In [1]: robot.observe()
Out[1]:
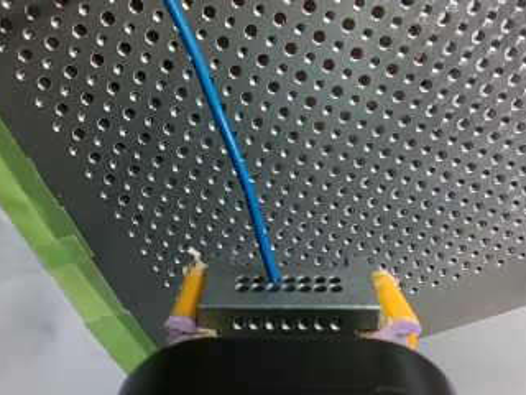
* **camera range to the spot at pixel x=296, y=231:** 0.411 m
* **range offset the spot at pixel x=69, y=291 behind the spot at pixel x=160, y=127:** 0.080 m
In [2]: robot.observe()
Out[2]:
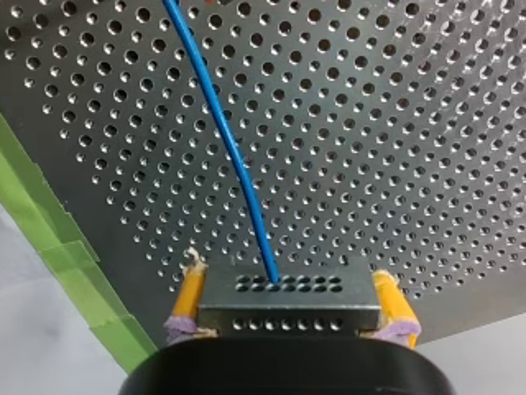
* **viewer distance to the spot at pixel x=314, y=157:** 0.375 m
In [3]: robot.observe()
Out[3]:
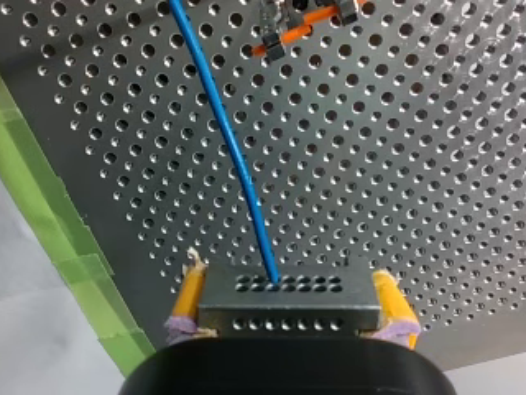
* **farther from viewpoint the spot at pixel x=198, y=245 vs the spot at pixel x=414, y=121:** the spot at pixel x=198, y=245
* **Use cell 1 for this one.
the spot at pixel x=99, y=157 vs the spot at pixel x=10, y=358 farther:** the spot at pixel x=10, y=358
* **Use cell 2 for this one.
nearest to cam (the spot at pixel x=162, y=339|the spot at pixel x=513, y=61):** the spot at pixel x=513, y=61
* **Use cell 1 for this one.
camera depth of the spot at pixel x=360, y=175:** 0.386 m
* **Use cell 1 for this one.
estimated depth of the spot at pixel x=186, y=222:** 0.403 m
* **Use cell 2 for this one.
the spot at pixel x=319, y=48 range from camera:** 0.336 m
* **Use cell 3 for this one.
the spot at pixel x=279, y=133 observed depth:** 0.358 m
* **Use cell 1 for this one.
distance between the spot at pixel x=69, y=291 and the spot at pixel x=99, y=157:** 0.138 m
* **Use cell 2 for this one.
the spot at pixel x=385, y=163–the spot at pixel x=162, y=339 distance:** 0.266 m
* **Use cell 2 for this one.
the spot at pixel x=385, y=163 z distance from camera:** 0.382 m
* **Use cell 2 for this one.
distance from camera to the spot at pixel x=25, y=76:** 0.336 m
